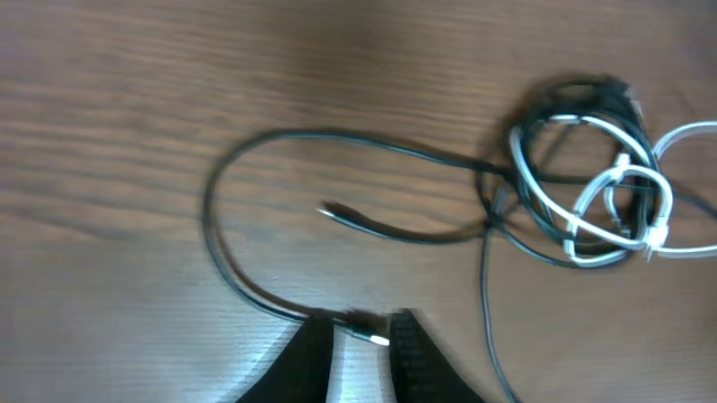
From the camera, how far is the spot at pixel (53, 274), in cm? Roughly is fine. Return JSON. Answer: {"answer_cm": 22}
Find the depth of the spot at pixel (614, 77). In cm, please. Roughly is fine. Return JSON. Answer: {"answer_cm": 29}
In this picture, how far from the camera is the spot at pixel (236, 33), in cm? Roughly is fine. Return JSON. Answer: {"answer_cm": 23}
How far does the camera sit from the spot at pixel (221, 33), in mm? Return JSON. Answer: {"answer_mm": 233}
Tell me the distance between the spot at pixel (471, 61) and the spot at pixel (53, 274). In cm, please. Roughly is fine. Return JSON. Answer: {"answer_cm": 31}
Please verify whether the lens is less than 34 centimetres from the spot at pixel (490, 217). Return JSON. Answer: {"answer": true}
